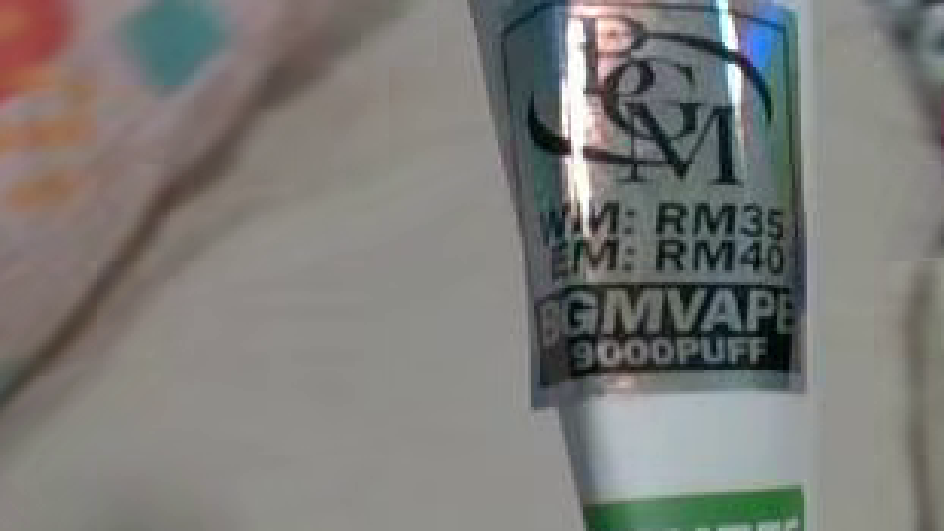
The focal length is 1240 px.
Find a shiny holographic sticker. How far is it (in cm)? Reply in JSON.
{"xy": [654, 89], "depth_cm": 7.5}
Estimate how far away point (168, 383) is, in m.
0.455
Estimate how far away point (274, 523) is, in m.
0.432
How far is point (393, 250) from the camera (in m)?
0.511
